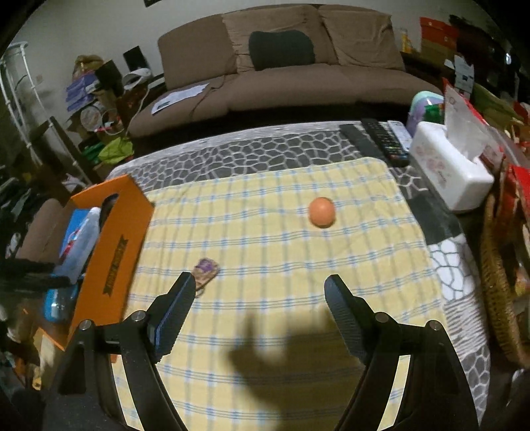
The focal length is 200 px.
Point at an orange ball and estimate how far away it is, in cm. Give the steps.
Location: (321, 208)
Edges: (308, 212), (335, 212)
Apparent size = 335 - 308 = 27 px
Actual size ≈ 3.7 cm
Distance from the camera = focal length * actual size / apparent size = 200 * 3.7 / 27 = 27.4 cm
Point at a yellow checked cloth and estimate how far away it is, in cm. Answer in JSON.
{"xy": [258, 356], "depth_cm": 18.6}
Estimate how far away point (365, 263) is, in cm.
22.8
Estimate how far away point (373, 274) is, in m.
0.22
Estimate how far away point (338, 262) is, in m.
0.24
